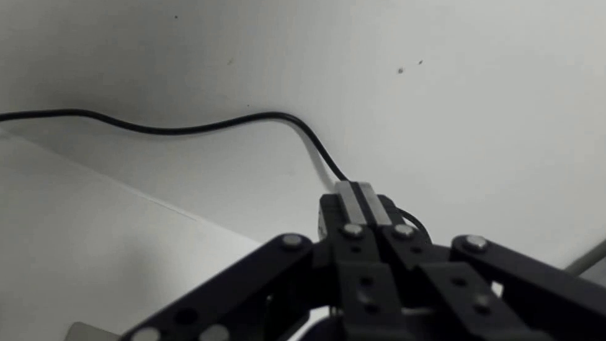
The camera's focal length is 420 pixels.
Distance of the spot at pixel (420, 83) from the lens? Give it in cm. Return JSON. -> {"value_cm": 40.8}
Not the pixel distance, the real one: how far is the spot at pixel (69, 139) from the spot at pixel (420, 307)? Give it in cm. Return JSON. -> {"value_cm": 41.2}
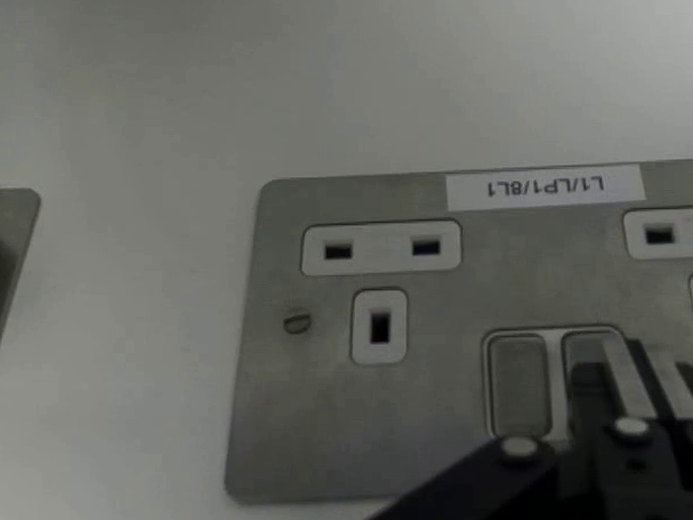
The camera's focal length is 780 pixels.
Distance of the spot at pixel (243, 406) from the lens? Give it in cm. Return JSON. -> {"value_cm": 18.3}
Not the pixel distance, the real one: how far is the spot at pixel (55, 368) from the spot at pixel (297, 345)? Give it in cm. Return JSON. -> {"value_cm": 5.8}
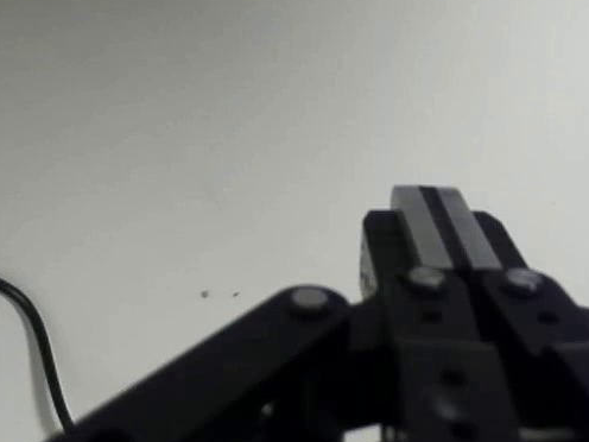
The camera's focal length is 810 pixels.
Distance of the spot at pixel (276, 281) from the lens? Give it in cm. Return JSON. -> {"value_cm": 48.7}
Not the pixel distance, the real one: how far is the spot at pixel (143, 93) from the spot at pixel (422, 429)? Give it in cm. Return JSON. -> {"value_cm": 36.1}
